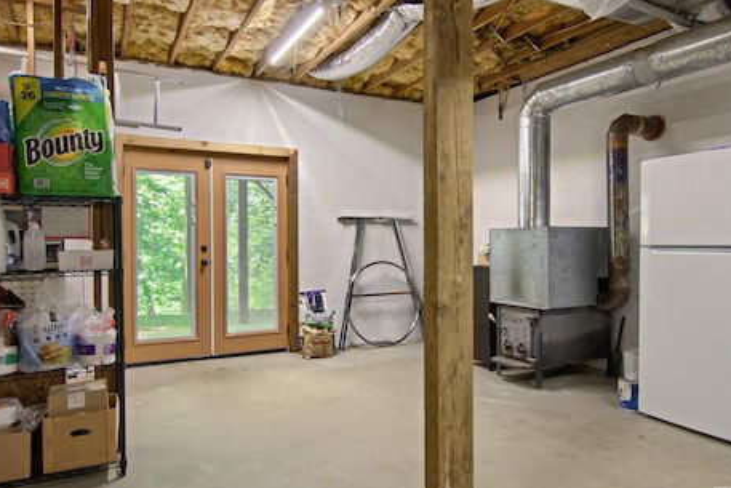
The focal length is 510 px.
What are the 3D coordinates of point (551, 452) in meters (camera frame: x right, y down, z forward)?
(1.01, 1.13, 2.80)

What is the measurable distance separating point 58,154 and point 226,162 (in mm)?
2801

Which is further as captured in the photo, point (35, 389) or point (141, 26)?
point (141, 26)

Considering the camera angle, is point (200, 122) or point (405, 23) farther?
point (200, 122)

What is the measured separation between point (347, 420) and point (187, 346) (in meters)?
2.29

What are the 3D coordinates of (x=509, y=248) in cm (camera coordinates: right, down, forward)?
(123, 4, 440)

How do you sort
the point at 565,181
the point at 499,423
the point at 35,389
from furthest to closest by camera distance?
the point at 565,181, the point at 499,423, the point at 35,389

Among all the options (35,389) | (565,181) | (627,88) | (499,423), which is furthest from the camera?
(565,181)

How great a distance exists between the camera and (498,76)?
5248mm

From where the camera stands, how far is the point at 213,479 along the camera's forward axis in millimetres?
2494

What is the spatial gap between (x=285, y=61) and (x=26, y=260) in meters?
3.27

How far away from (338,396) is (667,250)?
96.6 inches

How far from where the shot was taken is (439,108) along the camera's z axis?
5.27 feet

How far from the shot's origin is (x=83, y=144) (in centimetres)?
243

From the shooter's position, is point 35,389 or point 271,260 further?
point 271,260

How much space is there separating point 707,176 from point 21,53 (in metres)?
4.82

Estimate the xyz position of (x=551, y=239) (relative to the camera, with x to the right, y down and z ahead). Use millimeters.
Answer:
(1459, -38, 4041)

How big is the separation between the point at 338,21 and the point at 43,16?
88.1 inches

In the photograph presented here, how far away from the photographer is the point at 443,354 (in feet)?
5.43

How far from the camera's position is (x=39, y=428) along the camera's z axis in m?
2.48

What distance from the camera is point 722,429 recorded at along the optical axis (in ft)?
9.64

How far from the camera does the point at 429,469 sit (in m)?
1.70

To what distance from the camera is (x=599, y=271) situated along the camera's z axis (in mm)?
4300
